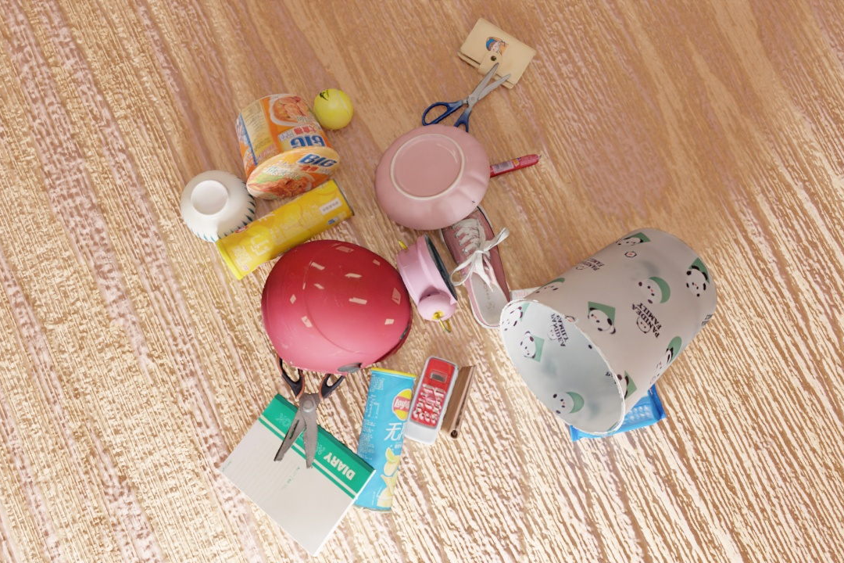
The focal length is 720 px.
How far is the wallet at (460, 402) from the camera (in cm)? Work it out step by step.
Edges: (467, 365), (449, 437)
Real size parallel to the image plane ≈ 11.4 cm
Size in the image = sqrt((467 - 449)^2 + (437 - 365)^2) = 74 px
Distance from the camera = focal length * real size / size in the image = 720 * 11.4 / 74 = 110.9 cm
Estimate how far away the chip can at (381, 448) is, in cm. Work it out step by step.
Edges: (394, 371), (369, 509)
Real size parallel to the image plane ≈ 21.5 cm
Size in the image = sqrt((394 - 369)^2 + (509 - 371)^2) = 140 px
Distance from the camera = focal length * real size / size in the image = 720 * 21.5 / 140 = 110.6 cm
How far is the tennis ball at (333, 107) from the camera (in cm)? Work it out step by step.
Edges: (333, 88), (333, 130)
Real size parallel to the image plane ≈ 6.9 cm
Size in the image = 130 - 88 = 42 px
Distance from the camera = focal length * real size / size in the image = 720 * 6.9 / 42 = 118.3 cm
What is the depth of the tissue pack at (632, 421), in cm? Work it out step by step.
Edges: (572, 441), (660, 399)
Real size parallel to the image plane ≈ 15.5 cm
Size in the image = sqrt((660 - 572)^2 + (441 - 399)^2) = 98 px
Distance from the camera = focal length * real size / size in the image = 720 * 15.5 / 98 = 113.9 cm
